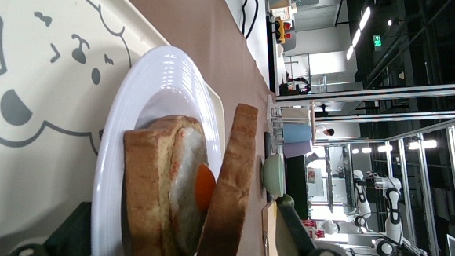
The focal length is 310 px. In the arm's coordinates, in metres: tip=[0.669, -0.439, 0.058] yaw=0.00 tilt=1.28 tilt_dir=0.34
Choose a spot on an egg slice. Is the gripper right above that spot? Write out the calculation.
Egg slice: pixel (187, 188)
Going straight down, the gripper lands at: (167, 220)
Gap right in the picture ≈ 0.026 m
Gap up in the picture ≈ 0.017 m
Picture right, in the arm's axes = (cos(yaw), sin(yaw)) = (cos(0.00), sin(0.00)) = (1.000, 0.000)
Picture up, in the arm's axes = (-sin(yaw), cos(yaw)) = (0.000, 1.000)
Move = gap right × picture right + gap up × picture up = 0.026 × (1.000, 0.000) + 0.017 × (0.000, 1.000) = (0.026, 0.017) m
Goal = tip + move = (0.669, -0.439) + (0.026, 0.017) = (0.695, -0.422) m
Distance to move = √(0.026² + 0.017²) = 0.031 m
Lined up (within 0.02 m)? 0.031 ≥ 0.02, so no
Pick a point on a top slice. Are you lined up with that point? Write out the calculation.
Top slice: pixel (227, 205)
Going straight down, the gripper lands at: (167, 220)
Gap right in the picture ≈ -0.007 m (measured in the arm's xy plane; from this camera angle, the point appears right of the landing spot)
Gap up in the picture ≈ 0.010 m
Picture right, in the arm's axes = (cos(yaw), sin(yaw)) = (cos(0.00), sin(0.00)) = (1.000, 0.000)
Picture up, in the arm's axes = (-sin(yaw), cos(yaw)) = (0.000, 1.000)
Move = gap right × picture right + gap up × picture up = -0.007 × (1.000, 0.000) + 0.010 × (0.000, 1.000) = (-0.007, 0.010) m
Goal = tip + move = (0.669, -0.439) + (-0.007, 0.010) = (0.662, -0.429) m
Distance to move = √((-0.007)² + 0.010²) = 0.012 m
Lined up (within 0.02 m)? 0.012 < 0.02, so yes
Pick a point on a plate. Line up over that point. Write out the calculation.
Plate: pixel (149, 88)
Going straight down, the gripper lands at: (167, 220)
Gap right in the picture ≈ -0.005 m
Gap up in the picture ≈ 0.076 m
Picture right, in the arm's axes = (cos(yaw), sin(yaw)) = (cos(0.00), sin(0.00)) = (1.000, 0.000)
Picture up, in the arm's axes = (-sin(yaw), cos(yaw)) = (0.000, 1.000)
Move = gap right × picture right + gap up × picture up = -0.005 × (1.000, 0.000) + 0.076 × (0.000, 1.000) = (-0.005, 0.076) m
Goal = tip + move = (0.669, -0.439) + (-0.005, 0.076) = (0.664, -0.363) m
Distance to move = √((-0.005)² + 0.076²) = 0.076 m
Lined up to begin with (within 0.02 m)? 0.076 ≥ 0.02, so no
